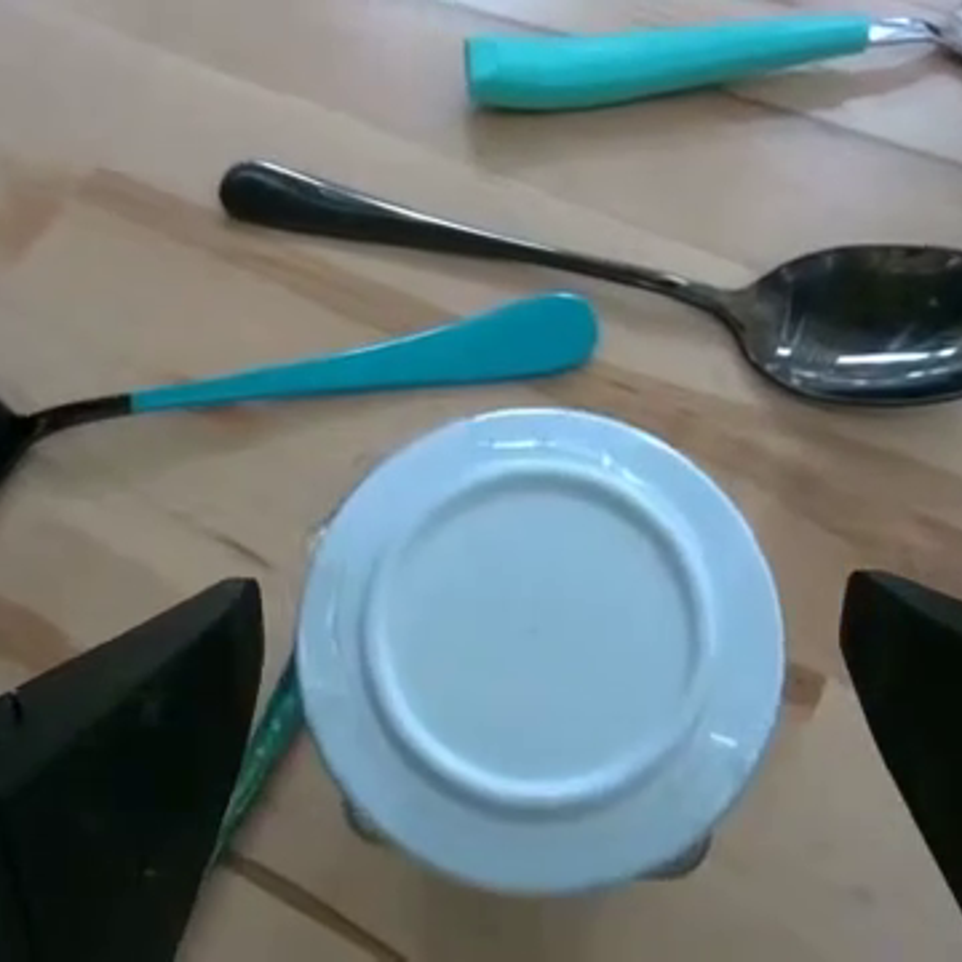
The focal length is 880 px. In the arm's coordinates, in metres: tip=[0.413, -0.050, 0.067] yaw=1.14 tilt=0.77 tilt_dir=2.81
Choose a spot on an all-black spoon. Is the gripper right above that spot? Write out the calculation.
All-black spoon: pixel (899, 324)
Spot straight below the gripper: (577, 624)
Gap right in the picture ≈ 0.070 m
Gap up in the picture ≈ 0.075 m
Picture right, in the arm's axes = (cos(yaw), sin(yaw)) = (cos(1.14), sin(1.14)) = (0.418, 0.909)
Picture up, in the arm's axes = (-sin(yaw), cos(yaw)) = (-0.909, 0.418)
Move = gap right · picture right + gap up · picture up = 0.070 · (0.418, 0.909) + 0.075 · (-0.909, 0.418) = (-0.039, 0.095) m
New position = tip + move = (0.413, -0.050) + (-0.039, 0.095) = (0.374, 0.045) m
Distance to move = √((-0.039)² + 0.095²) = 0.103 m
Lined up (within 0.02 m)? 0.103 ≥ 0.02, so no
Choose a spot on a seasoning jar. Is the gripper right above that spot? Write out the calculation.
Seasoning jar: pixel (538, 642)
Spot straight below the gripper: (577, 624)
Gap right in the picture ≈ -0.003 m
Gap up in the picture ≈ -0.009 m
Picture right, in the arm's axes = (cos(yaw), sin(yaw)) = (cos(1.14), sin(1.14)) = (0.418, 0.909)
Picture up, in the arm's axes = (-sin(yaw), cos(yaw)) = (-0.909, 0.418)
Move = gap right · picture right + gap up · picture up = -0.003 · (0.418, 0.909) + (-0.009) · (-0.909, 0.418) = (0.007, -0.006) m
New position = tip + move = (0.413, -0.050) + (0.007, -0.006) = (0.420, -0.056) m
Distance to move = √(0.007² + (-0.006)²) = 0.009 m
Lined up (within 0.02 m)? 0.009 < 0.02, so yes
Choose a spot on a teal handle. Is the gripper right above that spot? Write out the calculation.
Teal handle: pixel (476, 343)
Spot straight below the gripper: (577, 624)
Gap right in the picture ≈ -0.022 m
Gap up in the picture ≈ 0.086 m
Picture right, in the arm's axes = (cos(yaw), sin(yaw)) = (cos(1.14), sin(1.14)) = (0.418, 0.909)
Picture up, in the arm's axes = (-sin(yaw), cos(yaw)) = (-0.909, 0.418)
Move = gap right · picture right + gap up · picture up = -0.022 · (0.418, 0.909) + 0.086 · (-0.909, 0.418) = (-0.087, 0.016) m
New position = tip + move = (0.413, -0.050) + (-0.087, 0.016) = (0.326, -0.034) m
Distance to move = √((-0.087)² + 0.016²) = 0.088 m
Lined up (within 0.02 m)? 0.088 ≥ 0.02, so no
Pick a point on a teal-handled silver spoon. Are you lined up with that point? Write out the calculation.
Teal-handled silver spoon: pixel (765, 49)
Spot straight below the gripper: (577, 624)
Gap right in the picture ≈ 0.056 m
Gap up in the picture ≈ 0.170 m
Picture right, in the arm's axes = (cos(yaw), sin(yaw)) = (cos(1.14), sin(1.14)) = (0.418, 0.909)
Picture up, in the arm's axes = (-sin(yaw), cos(yaw)) = (-0.909, 0.418)
Move = gap right · picture right + gap up · picture up = 0.056 · (0.418, 0.909) + 0.170 · (-0.909, 0.418) = (-0.131, 0.122) m
New position = tip + move = (0.413, -0.050) + (-0.131, 0.122) = (0.282, 0.072) m
Distance to move = √((-0.131)² + 0.122²) = 0.179 m
Lined up (within 0.02 m)? 0.179 ≥ 0.02, so no
